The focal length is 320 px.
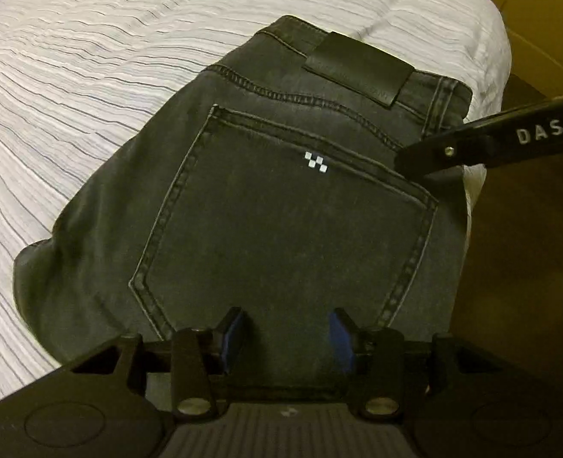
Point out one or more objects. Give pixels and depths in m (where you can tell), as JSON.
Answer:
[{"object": "dark grey jeans", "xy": [294, 220]}, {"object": "white ribbed bedspread", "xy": [79, 91], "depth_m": 0.319}]

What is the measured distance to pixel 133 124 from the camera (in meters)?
0.277

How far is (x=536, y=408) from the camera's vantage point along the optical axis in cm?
4.6

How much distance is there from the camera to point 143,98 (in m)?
0.292

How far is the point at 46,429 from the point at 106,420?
0.015 m

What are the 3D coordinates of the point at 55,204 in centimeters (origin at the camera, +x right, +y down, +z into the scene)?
(-22.2, -2.7, 25.8)

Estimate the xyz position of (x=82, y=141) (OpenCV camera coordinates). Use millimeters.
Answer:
(-210, -94, 283)

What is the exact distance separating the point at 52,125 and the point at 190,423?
1.288 feet

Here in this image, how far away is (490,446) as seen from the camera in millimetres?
42

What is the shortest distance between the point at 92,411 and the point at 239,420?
3.4 cm

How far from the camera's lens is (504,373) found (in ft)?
0.196

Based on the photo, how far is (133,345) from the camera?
0.085m

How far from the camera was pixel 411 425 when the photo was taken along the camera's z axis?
0.173ft

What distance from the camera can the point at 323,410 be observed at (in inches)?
2.42

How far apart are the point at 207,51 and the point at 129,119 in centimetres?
11.3
